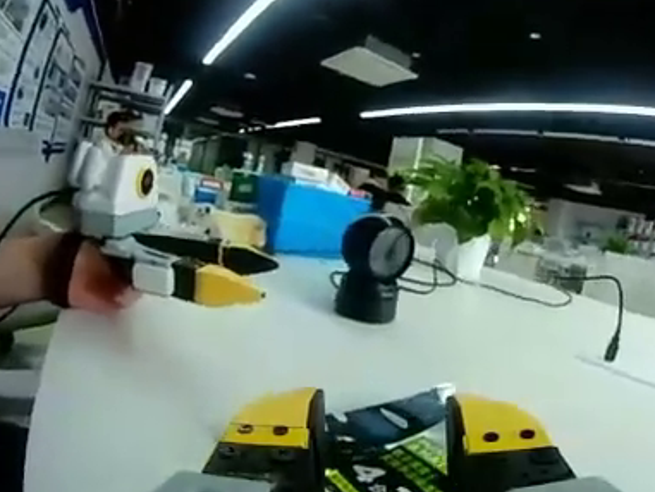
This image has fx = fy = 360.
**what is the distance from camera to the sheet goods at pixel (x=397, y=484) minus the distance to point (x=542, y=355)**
Around -24.6 centimeters.

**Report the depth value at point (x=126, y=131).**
Around 304.9 centimeters.

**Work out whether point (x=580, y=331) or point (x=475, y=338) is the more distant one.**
Point (x=580, y=331).

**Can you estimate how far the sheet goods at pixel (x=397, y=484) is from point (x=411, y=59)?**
Around 434.9 centimeters.

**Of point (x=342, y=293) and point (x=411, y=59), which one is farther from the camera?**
Point (x=411, y=59).

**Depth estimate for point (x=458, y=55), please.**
Around 334.3 centimeters.

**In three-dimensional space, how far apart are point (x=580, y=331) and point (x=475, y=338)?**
Around 25.4 centimeters.

